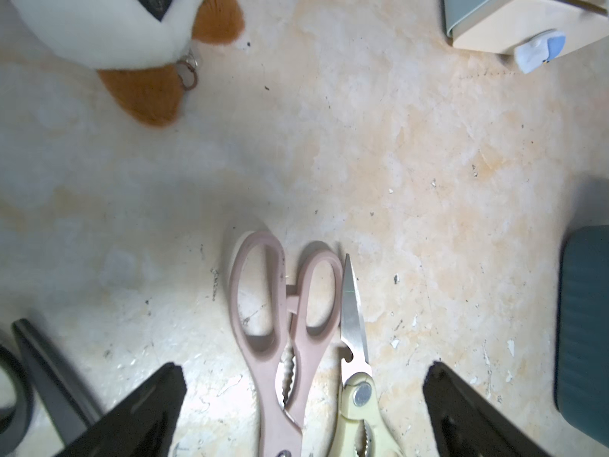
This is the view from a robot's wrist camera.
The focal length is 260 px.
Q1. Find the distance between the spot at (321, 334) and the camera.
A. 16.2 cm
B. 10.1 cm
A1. A.

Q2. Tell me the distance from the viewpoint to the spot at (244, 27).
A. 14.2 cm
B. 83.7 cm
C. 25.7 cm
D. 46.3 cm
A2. A.

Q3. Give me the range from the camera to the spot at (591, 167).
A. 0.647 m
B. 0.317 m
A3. B.

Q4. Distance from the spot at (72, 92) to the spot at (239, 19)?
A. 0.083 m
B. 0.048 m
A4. A.

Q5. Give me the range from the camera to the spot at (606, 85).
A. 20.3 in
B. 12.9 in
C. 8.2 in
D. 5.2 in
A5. B.

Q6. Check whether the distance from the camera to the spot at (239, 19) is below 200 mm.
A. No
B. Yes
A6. B.

